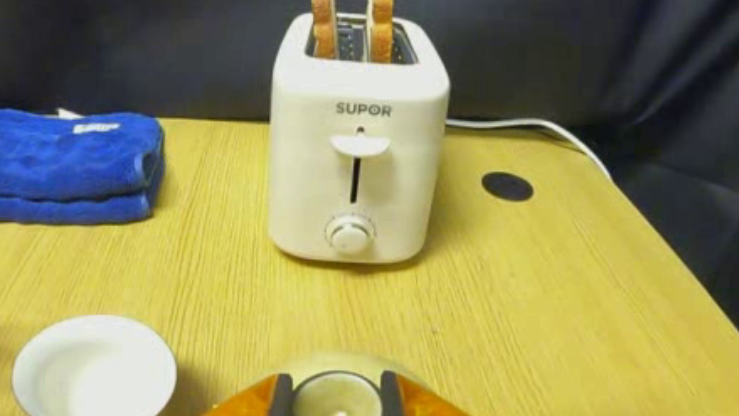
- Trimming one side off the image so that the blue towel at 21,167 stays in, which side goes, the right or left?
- right
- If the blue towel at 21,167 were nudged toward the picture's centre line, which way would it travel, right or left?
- right
